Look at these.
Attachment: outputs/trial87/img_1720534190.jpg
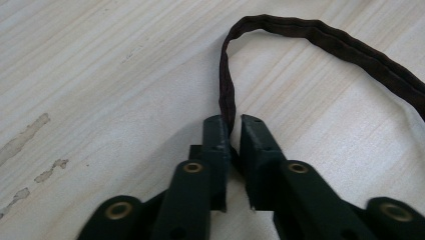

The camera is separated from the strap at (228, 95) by 116mm.
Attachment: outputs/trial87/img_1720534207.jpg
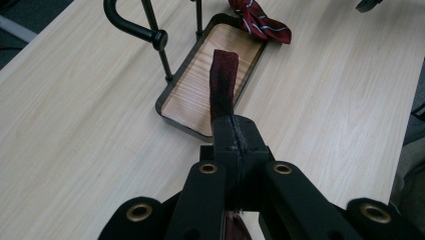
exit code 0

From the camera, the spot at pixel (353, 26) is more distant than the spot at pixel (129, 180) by 86mm.
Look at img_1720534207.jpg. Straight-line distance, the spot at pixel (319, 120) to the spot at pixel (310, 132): 25mm.
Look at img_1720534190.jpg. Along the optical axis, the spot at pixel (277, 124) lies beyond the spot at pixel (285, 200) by 49mm.
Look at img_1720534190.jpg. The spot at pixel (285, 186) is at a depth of 65mm.
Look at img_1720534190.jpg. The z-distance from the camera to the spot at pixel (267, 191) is 76mm.
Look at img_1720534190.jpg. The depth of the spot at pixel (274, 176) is 74mm.
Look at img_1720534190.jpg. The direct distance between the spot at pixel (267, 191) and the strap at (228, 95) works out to 56mm.
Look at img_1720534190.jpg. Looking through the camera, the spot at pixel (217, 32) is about 125mm away.
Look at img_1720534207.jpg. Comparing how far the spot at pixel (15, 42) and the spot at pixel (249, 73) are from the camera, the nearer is the spot at pixel (249, 73).
